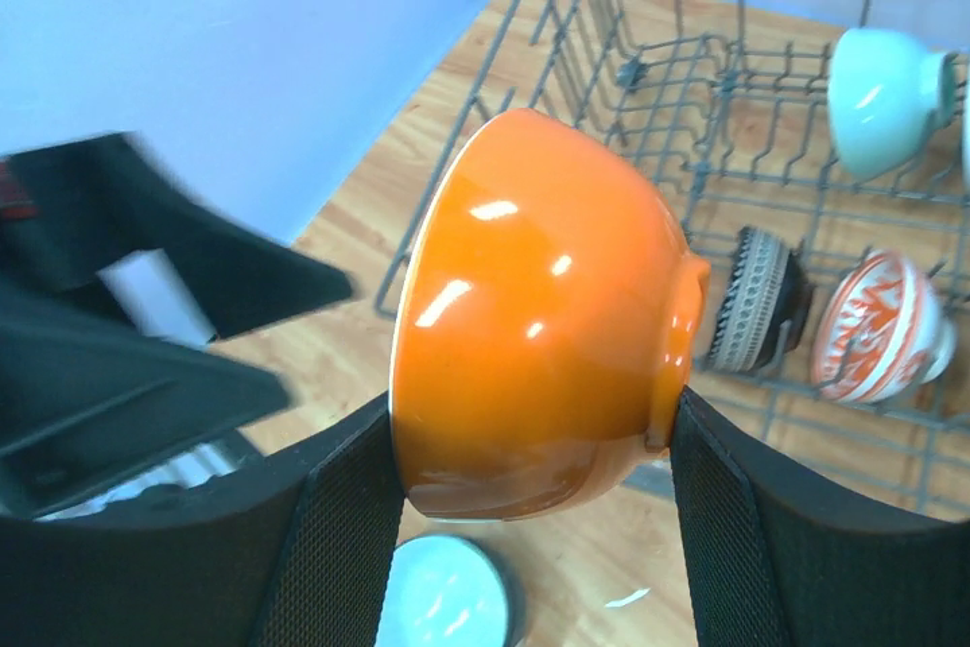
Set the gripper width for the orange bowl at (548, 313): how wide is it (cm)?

I'd say 6.4 centimetres.

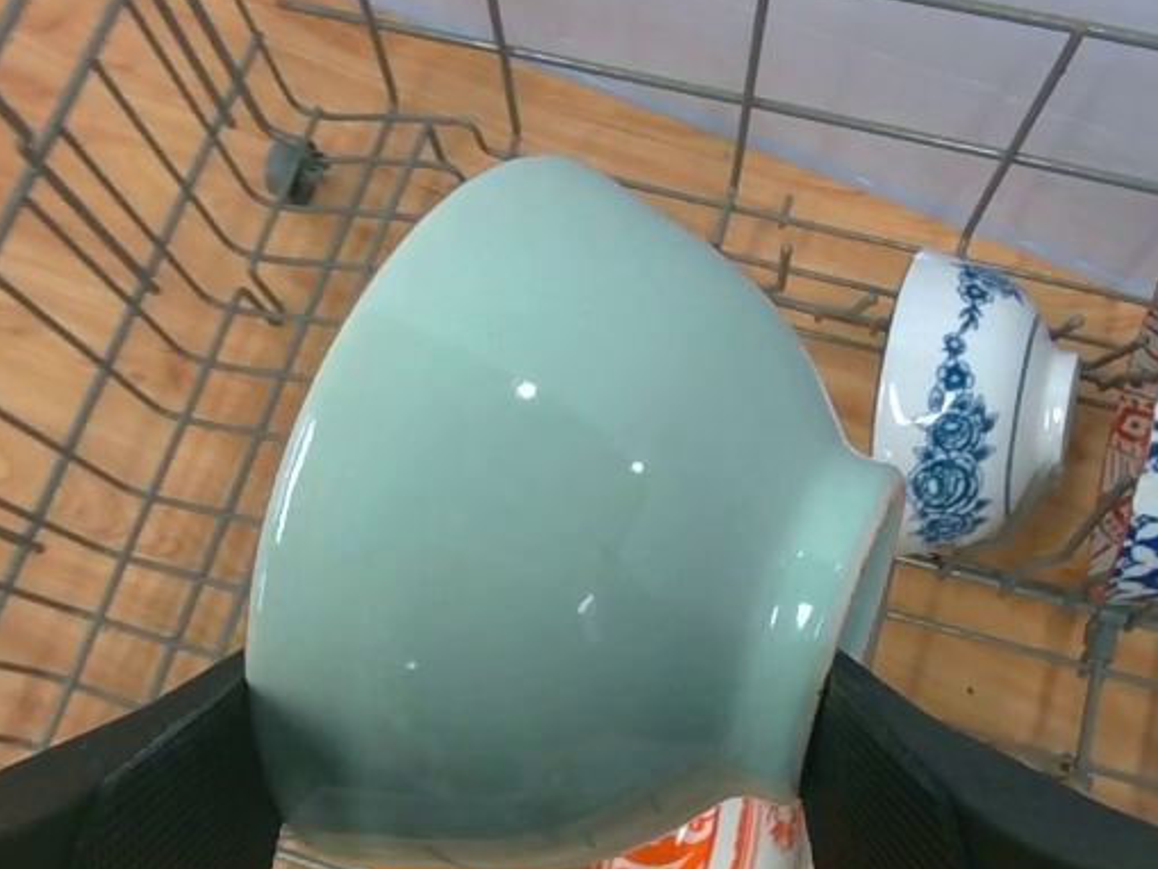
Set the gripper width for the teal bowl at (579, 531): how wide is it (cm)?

I'd say 7.1 centimetres.

